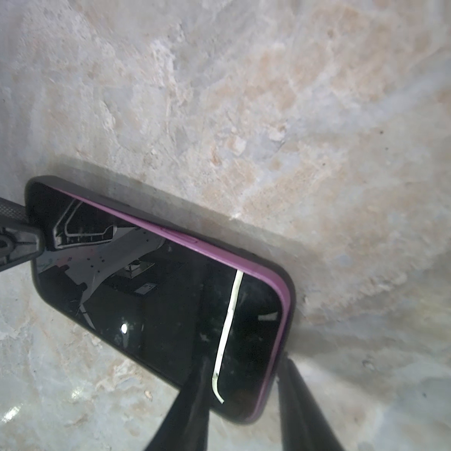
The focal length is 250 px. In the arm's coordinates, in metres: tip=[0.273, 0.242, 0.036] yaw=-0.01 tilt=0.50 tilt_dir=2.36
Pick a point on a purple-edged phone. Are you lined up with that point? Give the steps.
Purple-edged phone: pixel (176, 299)
Going straight down, the gripper lands at: (252, 354)
Offset right in the picture ≈ -0.035 m
Offset up in the picture ≈ 0.018 m
Picture right, in the arm's axes = (cos(yaw), sin(yaw)) = (cos(-0.01), sin(-0.01)) = (1.000, -0.010)
Picture up, in the arm's axes = (-sin(yaw), cos(yaw)) = (0.010, 1.000)
Move = offset right * picture right + offset up * picture up = -0.035 * (1.000, -0.010) + 0.018 * (0.010, 1.000) = (-0.035, 0.018) m
Target = tip + move = (0.273, 0.242) + (-0.035, 0.018) = (0.238, 0.260) m
Distance to move = sqrt((-0.035)^2 + 0.018^2) = 0.039 m
Lined up (within 0.02 m)? 0.039 >= 0.02, so no
